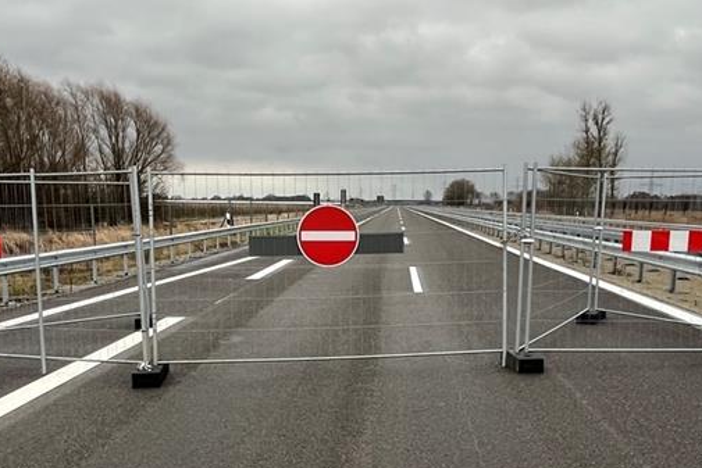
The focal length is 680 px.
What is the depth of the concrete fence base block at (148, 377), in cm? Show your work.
Edge pixels: (130, 377), (169, 374)
True size ≈ 39.0 cm
Size in the image = √((169 - 130)² + (377 - 374)²) = 39 px
Distance = focal length · true size / size in the image = 680 · 39.0 / 39 = 680.0 cm
